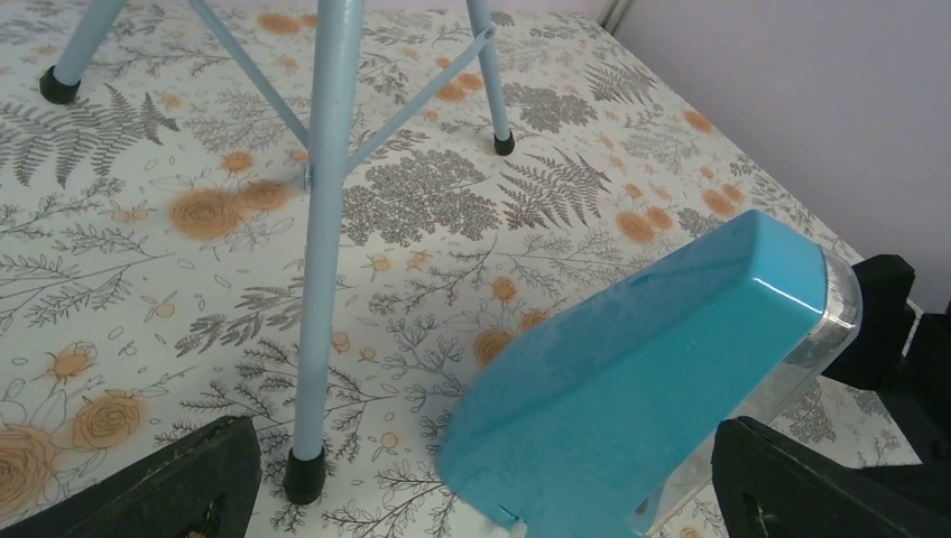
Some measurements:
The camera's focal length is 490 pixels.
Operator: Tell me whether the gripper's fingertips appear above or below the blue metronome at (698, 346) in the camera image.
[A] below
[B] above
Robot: [A]
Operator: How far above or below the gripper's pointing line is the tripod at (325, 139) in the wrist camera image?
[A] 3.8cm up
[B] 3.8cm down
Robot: [A]
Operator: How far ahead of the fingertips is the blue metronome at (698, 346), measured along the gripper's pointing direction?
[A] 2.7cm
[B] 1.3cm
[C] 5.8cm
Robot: [C]
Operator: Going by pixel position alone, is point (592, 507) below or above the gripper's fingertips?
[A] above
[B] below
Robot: [B]
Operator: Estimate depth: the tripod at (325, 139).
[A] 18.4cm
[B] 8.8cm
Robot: [A]
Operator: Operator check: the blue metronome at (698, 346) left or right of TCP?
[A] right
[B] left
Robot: [A]
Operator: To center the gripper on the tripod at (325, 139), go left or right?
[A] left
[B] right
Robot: [A]
